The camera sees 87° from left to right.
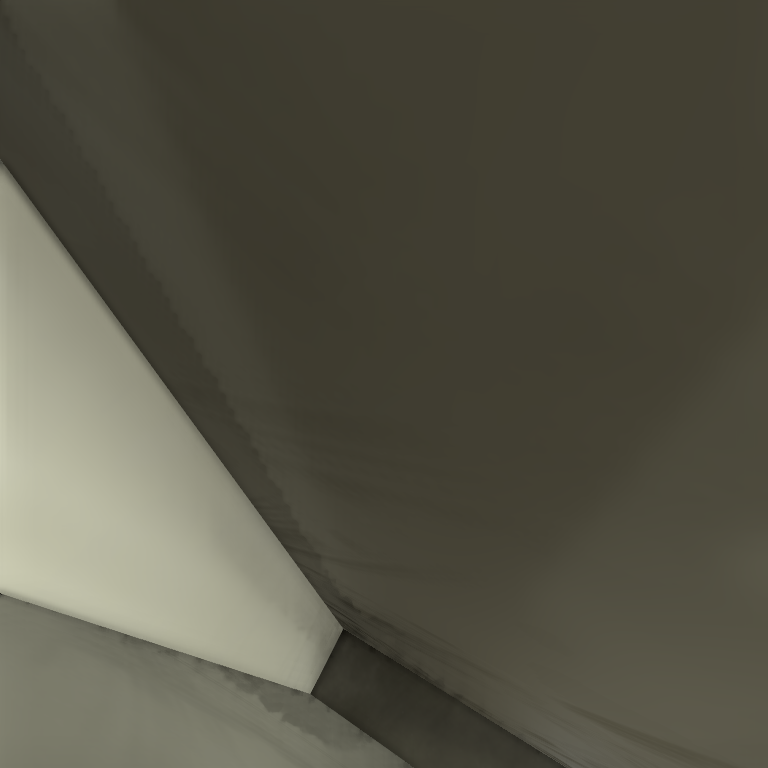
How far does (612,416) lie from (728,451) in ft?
0.10

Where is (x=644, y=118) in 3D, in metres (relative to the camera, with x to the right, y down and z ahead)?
(0.047, -0.048, 0.073)

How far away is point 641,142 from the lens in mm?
76

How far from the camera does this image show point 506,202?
95 millimetres

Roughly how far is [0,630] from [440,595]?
307 mm

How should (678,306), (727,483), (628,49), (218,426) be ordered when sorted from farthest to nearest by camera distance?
1. (218,426)
2. (727,483)
3. (678,306)
4. (628,49)

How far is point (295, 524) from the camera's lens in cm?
45.6

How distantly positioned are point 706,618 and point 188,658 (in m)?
0.49

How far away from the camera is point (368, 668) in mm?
1047

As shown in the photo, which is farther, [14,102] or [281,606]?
[281,606]

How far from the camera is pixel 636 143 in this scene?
0.08 meters

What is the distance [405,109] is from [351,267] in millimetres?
51

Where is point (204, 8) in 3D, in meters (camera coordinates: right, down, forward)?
(-0.043, -0.090, 0.097)

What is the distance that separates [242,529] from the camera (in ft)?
1.61

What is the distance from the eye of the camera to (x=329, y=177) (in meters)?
0.11

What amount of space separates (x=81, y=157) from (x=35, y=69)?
0.094 ft

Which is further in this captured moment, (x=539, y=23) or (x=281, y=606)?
(x=281, y=606)

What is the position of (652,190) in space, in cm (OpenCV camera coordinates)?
(5.3, -3.8, 8.0)

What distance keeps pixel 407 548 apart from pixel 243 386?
181 mm

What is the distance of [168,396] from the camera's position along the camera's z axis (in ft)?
1.07

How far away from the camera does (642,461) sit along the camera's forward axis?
134 millimetres

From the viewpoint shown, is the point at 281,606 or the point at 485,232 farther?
the point at 281,606

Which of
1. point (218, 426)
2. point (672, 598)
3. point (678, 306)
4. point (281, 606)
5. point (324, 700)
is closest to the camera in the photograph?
point (678, 306)
